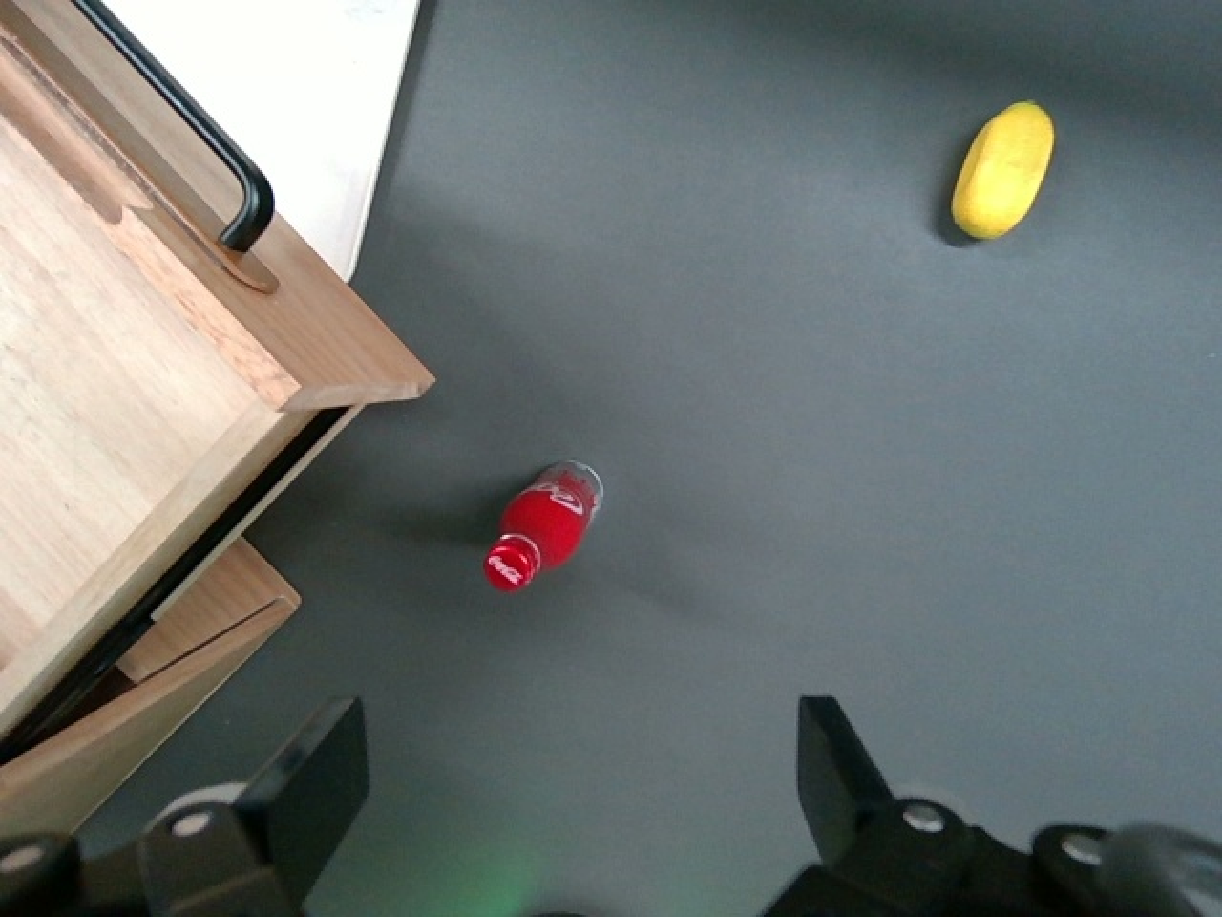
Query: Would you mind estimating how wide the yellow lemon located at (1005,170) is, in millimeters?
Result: approximately 54 mm
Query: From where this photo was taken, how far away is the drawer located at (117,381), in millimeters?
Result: approximately 380 mm
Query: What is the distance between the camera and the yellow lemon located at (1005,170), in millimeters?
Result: approximately 470 mm
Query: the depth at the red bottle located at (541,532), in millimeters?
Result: approximately 442 mm
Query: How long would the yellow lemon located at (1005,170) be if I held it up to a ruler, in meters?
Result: approximately 0.090 m
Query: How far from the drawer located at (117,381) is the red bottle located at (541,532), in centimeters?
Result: approximately 23.9 cm
